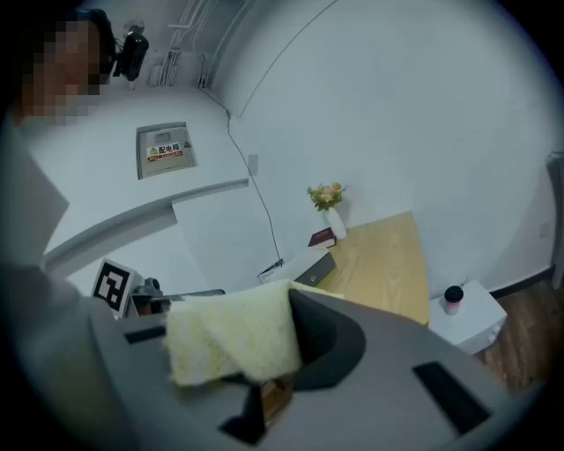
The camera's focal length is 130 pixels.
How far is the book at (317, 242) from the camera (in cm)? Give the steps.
True size: about 15.3 cm
Edges: (308, 246), (333, 235)
Size in the image = sqrt((333 - 308)^2 + (246 - 235)^2) = 27 px
Depth = focal length * true size / size in the image = 130 * 15.3 / 27 = 73.7 cm
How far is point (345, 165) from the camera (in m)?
0.690
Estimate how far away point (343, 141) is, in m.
0.644
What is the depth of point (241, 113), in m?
1.042
